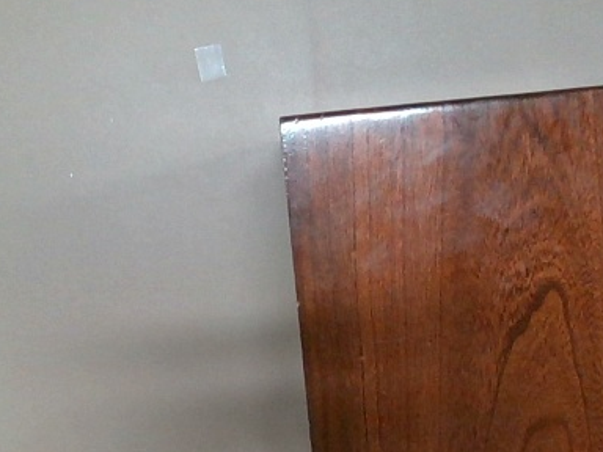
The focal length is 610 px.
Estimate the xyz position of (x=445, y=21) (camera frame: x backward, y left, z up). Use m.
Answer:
(-0.573, -0.129, 0.183)

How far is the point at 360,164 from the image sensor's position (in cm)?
36.9

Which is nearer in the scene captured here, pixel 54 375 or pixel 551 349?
pixel 551 349

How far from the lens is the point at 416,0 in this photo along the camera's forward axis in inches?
22.48

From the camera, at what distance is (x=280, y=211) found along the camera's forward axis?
0.579m

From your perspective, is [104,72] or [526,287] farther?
[104,72]

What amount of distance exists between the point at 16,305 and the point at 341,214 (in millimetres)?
375

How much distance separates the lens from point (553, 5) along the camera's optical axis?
0.575 meters

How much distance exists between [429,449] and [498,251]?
0.436 feet

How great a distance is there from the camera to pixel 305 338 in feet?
1.229

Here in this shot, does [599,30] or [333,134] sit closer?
[333,134]

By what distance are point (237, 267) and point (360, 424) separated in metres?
0.241

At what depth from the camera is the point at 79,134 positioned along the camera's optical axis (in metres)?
0.569

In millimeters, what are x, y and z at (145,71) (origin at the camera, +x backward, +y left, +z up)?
(-567, 144, 141)

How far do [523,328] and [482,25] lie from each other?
313mm

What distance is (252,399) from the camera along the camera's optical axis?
59.0cm

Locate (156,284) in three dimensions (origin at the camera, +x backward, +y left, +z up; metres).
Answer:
(-0.580, 0.140, -0.057)

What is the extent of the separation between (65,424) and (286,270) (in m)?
0.272

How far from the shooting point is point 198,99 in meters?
0.570

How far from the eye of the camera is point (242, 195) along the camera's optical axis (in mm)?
577

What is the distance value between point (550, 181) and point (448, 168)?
62 mm
